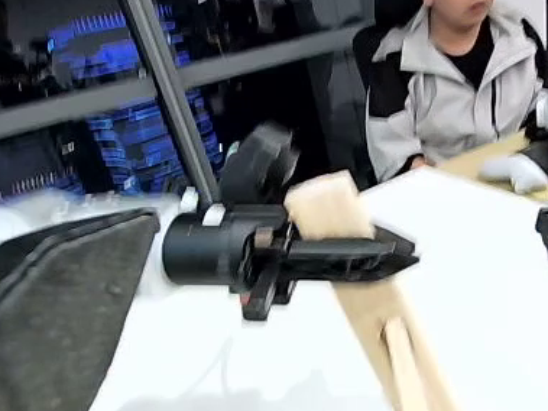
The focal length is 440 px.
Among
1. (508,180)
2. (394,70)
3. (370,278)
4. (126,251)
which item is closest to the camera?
(126,251)

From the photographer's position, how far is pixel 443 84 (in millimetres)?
957

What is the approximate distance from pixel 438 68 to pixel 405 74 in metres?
0.079

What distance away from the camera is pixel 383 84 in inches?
39.97

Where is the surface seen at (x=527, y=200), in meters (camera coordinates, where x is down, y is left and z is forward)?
(-0.007, -0.376, 0.606)

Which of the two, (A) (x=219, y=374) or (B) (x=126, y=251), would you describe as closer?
(B) (x=126, y=251)

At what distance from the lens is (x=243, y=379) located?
45.9 centimetres

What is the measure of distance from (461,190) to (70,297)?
70.7 centimetres

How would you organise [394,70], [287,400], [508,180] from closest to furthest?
1. [287,400]
2. [508,180]
3. [394,70]

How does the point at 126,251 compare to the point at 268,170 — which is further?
the point at 268,170

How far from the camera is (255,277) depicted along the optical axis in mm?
246

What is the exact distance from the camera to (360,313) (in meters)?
0.241

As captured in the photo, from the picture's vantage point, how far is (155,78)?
1.566m

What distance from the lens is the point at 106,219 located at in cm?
8.8

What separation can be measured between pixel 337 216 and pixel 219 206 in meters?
0.074

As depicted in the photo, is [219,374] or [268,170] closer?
[268,170]

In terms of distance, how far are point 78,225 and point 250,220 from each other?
16.8 centimetres

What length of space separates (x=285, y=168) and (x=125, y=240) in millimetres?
168

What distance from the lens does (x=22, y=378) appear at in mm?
65

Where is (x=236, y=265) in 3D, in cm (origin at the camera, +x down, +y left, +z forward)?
(3.2, 1.9, 24.3)

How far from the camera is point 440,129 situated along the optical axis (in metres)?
0.986

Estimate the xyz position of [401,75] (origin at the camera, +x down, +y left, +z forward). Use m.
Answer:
(-0.306, -0.299, 0.994)
